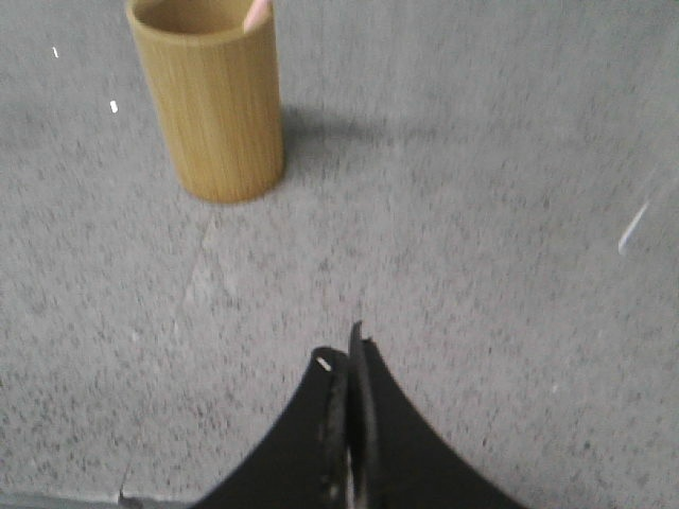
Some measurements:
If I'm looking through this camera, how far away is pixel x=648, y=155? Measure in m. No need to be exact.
0.41
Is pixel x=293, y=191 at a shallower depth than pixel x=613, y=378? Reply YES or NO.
NO
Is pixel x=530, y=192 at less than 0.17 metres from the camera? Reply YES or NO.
NO
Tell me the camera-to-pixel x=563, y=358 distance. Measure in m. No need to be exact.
0.30
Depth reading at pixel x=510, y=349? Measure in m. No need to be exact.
0.31
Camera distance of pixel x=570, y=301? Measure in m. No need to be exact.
0.33
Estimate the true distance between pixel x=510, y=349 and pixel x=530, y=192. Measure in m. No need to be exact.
0.13
